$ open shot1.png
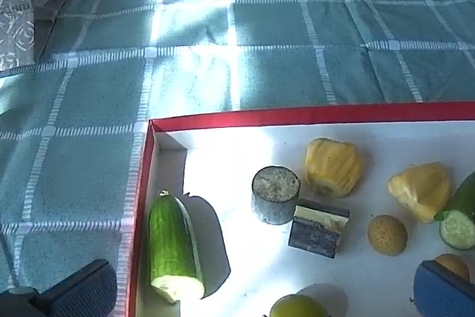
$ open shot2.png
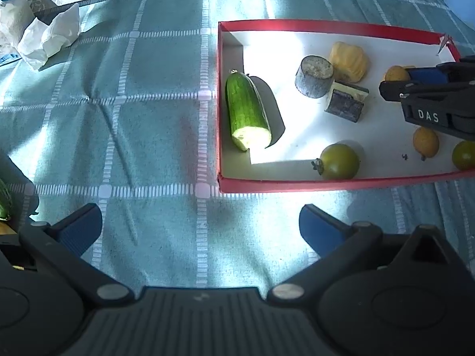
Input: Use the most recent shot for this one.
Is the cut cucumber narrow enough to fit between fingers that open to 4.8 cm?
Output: Yes.
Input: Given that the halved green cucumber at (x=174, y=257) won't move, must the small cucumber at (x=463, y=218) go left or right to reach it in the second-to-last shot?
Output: Left.
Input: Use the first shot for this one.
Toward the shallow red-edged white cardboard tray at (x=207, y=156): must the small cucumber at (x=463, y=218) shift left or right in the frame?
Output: Left.
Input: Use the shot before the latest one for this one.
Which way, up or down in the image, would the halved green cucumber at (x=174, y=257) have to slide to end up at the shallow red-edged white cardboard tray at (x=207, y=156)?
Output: Up.
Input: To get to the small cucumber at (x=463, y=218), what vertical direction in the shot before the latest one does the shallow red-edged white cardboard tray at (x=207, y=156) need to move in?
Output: Down.
